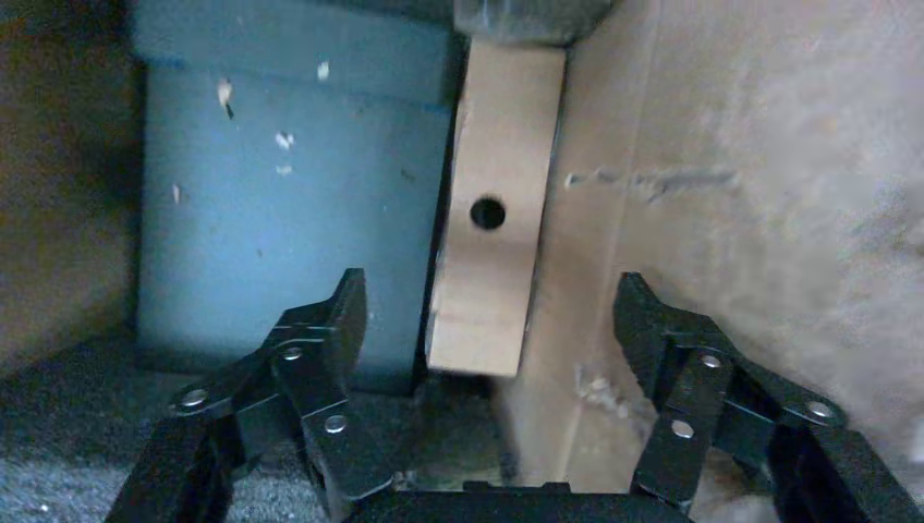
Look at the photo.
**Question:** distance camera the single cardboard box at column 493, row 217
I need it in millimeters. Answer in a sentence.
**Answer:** The range from the camera to the single cardboard box at column 493, row 217 is 265mm.

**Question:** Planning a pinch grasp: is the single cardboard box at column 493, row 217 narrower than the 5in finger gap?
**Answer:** yes

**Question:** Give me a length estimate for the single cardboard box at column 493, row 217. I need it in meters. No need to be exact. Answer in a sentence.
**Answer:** In real life, the single cardboard box at column 493, row 217 is about 0.18m long.

